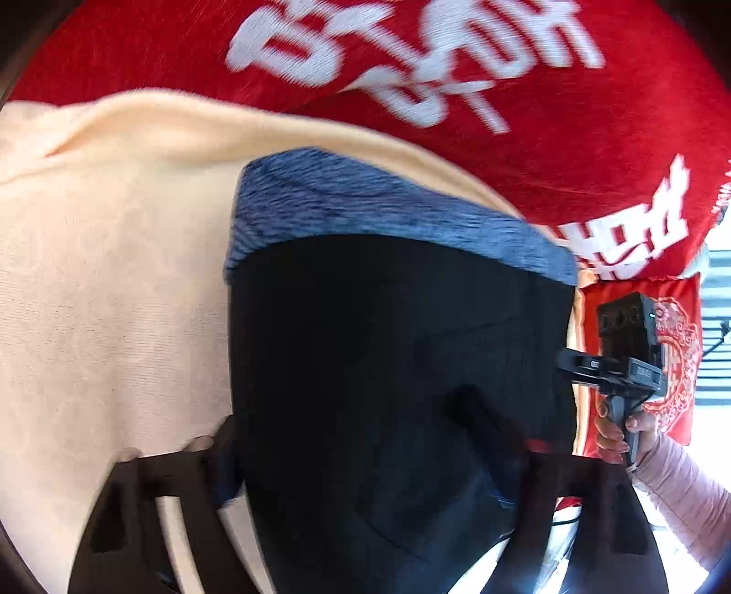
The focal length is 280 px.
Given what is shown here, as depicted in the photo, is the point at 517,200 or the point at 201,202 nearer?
the point at 201,202

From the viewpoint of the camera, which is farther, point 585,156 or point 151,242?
point 585,156

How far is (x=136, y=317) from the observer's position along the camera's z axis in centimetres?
9.6

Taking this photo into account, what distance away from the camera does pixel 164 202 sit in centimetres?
10.4

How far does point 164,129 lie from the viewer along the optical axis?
9.4 centimetres

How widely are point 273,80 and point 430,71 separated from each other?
0.263 feet

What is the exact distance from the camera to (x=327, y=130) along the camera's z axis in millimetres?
135

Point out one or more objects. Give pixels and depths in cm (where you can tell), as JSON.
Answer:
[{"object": "blue patterned waistband", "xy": [379, 215]}, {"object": "folded black pants", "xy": [389, 366]}, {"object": "cream cushion", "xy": [105, 297]}, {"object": "red blanket", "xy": [457, 92], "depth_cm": 11.4}]

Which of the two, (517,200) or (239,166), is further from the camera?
(517,200)

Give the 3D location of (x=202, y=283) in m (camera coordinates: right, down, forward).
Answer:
(-0.077, -0.013, 0.116)

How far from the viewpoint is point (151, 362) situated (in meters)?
0.099

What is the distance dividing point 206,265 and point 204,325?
0.092 feet

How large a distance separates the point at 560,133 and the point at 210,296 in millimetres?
233

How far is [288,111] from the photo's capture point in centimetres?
12.2

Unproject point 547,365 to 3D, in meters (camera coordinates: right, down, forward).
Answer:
(0.130, 0.039, 0.173)

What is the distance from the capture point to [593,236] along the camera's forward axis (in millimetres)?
265

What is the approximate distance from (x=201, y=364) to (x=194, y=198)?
0.266ft

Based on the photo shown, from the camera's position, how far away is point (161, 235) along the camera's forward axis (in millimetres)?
104
